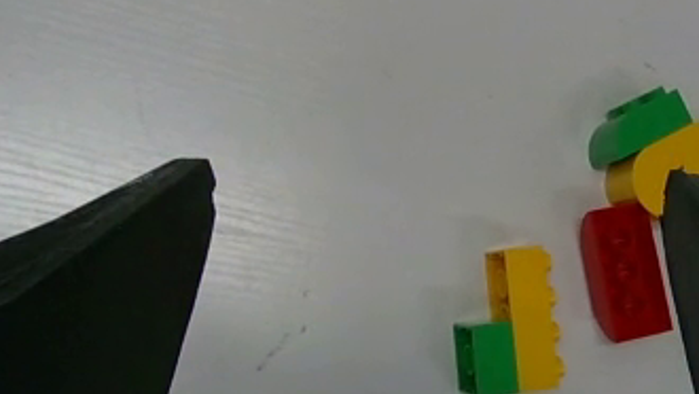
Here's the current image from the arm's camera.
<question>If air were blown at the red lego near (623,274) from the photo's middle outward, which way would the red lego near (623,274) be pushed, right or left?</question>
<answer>Right</answer>
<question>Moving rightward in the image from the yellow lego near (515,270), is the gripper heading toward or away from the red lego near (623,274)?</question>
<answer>Toward</answer>
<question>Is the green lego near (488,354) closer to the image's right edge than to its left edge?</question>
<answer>Yes</answer>
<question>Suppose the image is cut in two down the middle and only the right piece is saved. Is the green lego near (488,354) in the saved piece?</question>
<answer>Yes</answer>
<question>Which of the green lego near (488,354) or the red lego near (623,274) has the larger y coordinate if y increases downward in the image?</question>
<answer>The green lego</answer>
